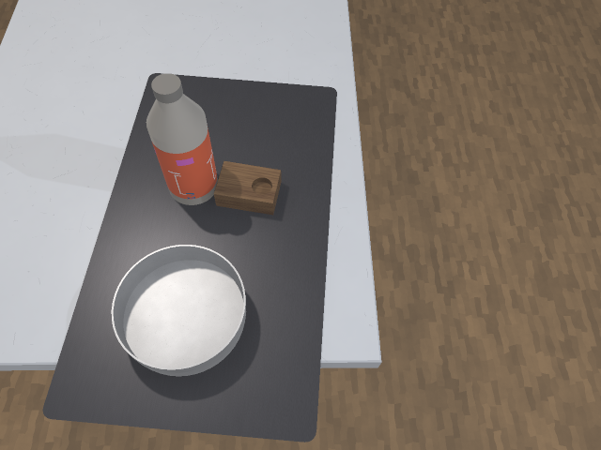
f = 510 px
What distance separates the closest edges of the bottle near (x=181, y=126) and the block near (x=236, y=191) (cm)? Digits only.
0.5
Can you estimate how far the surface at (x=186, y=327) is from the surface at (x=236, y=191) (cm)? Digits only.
18.0
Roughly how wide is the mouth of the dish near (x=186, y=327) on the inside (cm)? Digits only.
14.1
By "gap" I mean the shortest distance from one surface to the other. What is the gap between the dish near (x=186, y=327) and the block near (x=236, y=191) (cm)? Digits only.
8.1
